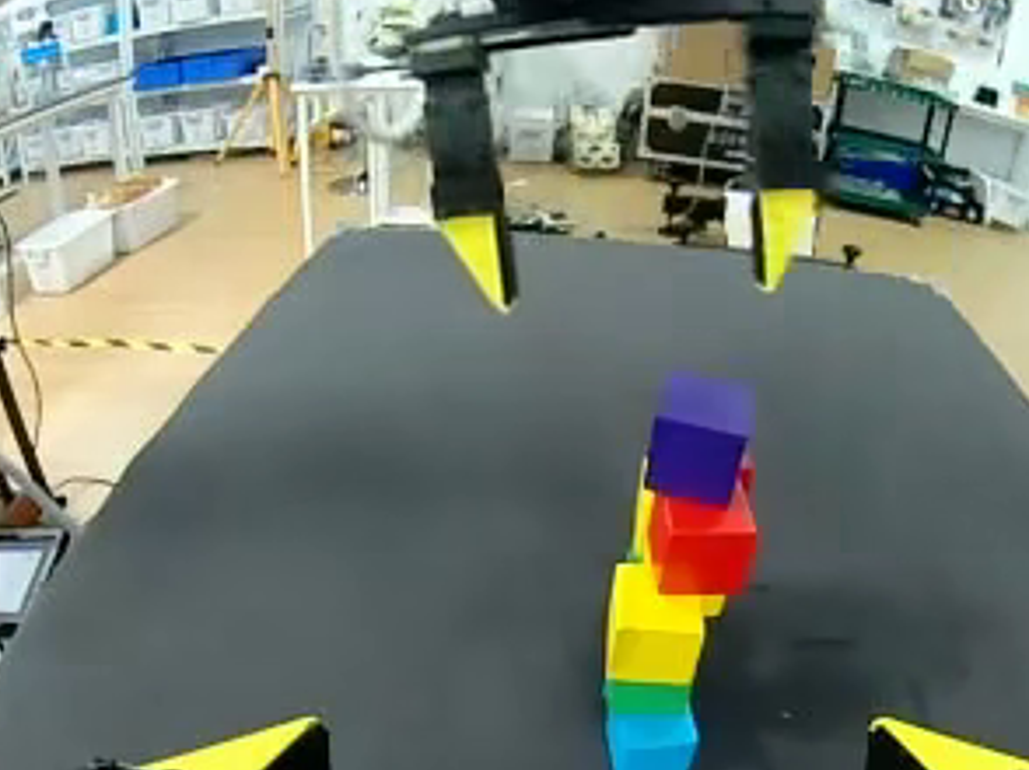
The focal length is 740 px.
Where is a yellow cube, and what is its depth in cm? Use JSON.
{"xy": [652, 628], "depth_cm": 24.2}
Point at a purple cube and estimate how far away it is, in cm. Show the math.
Location: (708, 418)
Endpoints: (686, 499), (713, 380)
Size in the image = √((713 - 686)² + (499 - 380)²) = 122 px
Actual size ≈ 4.1 cm
Depth = focal length × actual size / size in the image = 740 × 4.1 / 122 = 24.9 cm
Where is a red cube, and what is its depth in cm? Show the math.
Location: (698, 547)
Endpoints: (652, 540), (757, 540)
Size in the image = 757 - 652 = 105 px
Actual size ≈ 3.5 cm
Depth = focal length × actual size / size in the image = 740 × 3.5 / 105 = 24.7 cm
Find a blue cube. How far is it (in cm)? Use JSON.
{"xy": [652, 743], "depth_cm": 27.0}
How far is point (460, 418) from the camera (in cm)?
47.9
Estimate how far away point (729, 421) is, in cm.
23.4
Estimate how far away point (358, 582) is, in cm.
35.6
